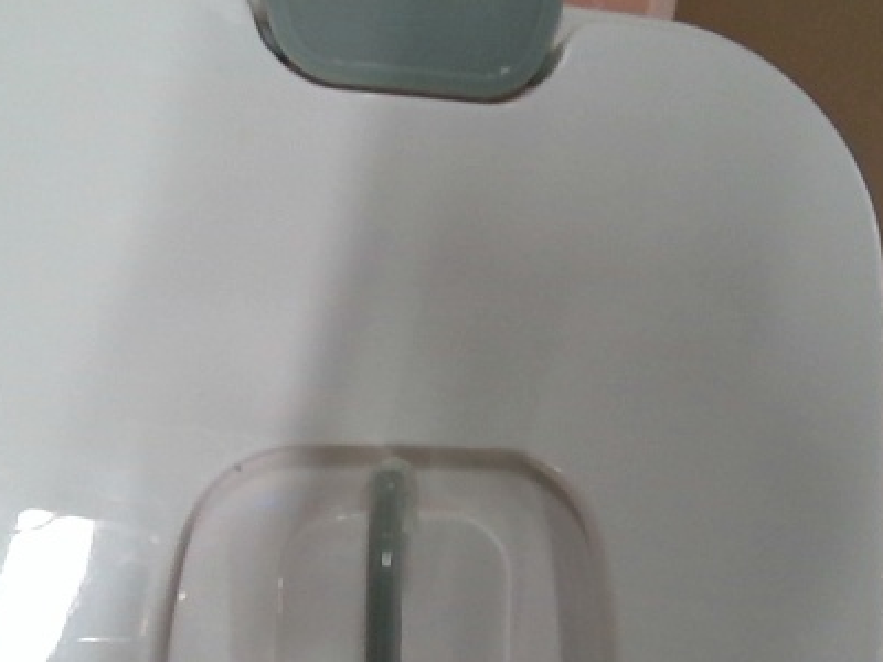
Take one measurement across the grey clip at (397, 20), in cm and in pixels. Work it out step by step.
Real size ≈ 5.6 cm
Endpoints: (266, 3), (551, 42)
Size in the image = √((551 − 266)² + (42 − 3)²) = 288 px
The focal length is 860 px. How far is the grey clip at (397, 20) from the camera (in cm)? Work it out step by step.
Distance = focal length × real size / size in the image = 860 × 5.6 / 288 = 16.7 cm
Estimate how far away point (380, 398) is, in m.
0.18
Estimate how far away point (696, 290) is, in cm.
18.1
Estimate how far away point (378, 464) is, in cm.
18.5
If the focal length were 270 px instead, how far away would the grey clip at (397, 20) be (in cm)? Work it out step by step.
Distance = focal length × real size / size in the image = 270 × 5.6 / 288 = 5.2 cm
